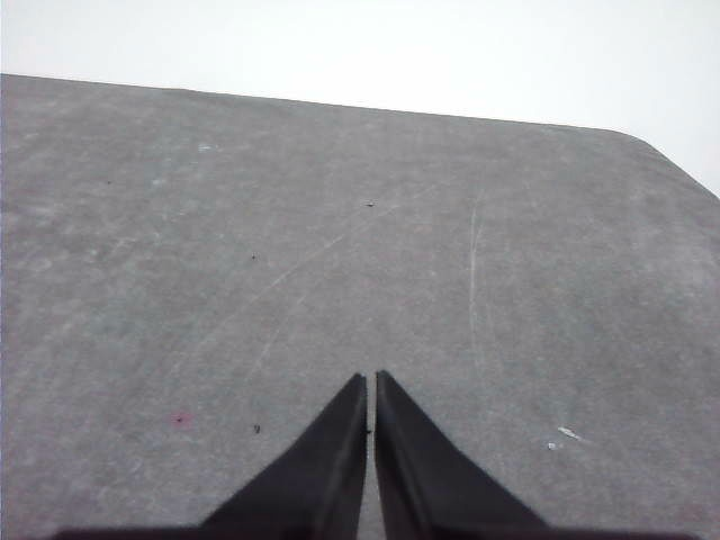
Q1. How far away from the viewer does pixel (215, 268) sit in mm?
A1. 353 millimetres

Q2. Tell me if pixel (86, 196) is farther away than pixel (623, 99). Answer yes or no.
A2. no

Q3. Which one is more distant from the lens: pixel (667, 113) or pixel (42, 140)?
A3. pixel (667, 113)

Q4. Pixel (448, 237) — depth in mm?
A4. 421 millimetres

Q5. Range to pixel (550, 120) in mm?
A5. 708 millimetres

